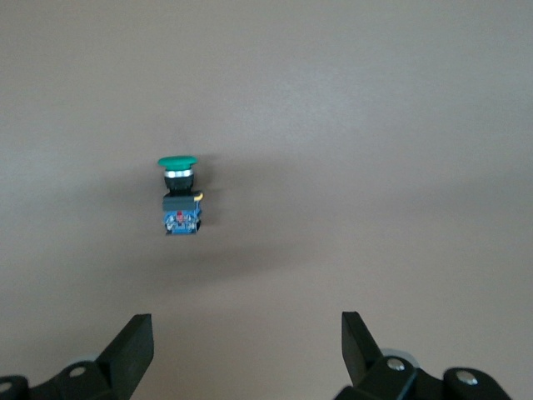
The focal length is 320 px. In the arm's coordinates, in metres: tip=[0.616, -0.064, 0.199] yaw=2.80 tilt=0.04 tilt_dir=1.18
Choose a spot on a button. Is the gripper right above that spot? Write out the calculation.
Button: pixel (179, 197)
Going straight down, the gripper lands at: (257, 225)
Error right in the image ≈ -0.078 m
Error up in the image ≈ 0.037 m
Image right, in the arm's axes = (cos(yaw), sin(yaw)) = (cos(2.80), sin(2.80)) = (-0.942, 0.335)
Image up, in the arm's axes = (-sin(yaw), cos(yaw)) = (-0.335, -0.942)
Move = error right * image right + error up * image up = -0.078 * (-0.942, 0.335) + 0.037 * (-0.335, -0.942) = (0.061, -0.061) m
Goal = tip + move = (0.616, -0.064) + (0.061, -0.061) = (0.677, -0.125) m
Length of the move = sqrt(0.061^2 + (-0.061)^2) = 0.086 m
Lined up (within 0.02 m)? 0.086 >= 0.02, so no
